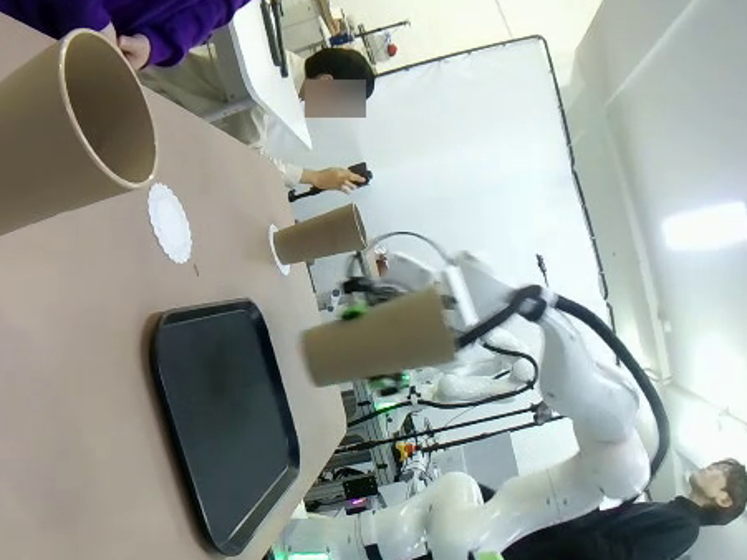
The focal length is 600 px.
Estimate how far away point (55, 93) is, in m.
0.21
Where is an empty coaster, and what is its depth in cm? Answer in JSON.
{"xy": [169, 222], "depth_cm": 66.4}
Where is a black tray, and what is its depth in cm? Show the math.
Pixel: (226, 424)
Edge pixels: (196, 306), (257, 527)
Span in pixels = sqrt((257 - 196)^2 + (527 - 306)^2) = 229 px
Physical span ≈ 26.3 cm
Depth = focal length * physical span / span in pixels = 600 * 26.3 / 229 = 68.9 cm
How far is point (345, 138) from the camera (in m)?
3.28
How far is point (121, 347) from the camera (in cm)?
51.3
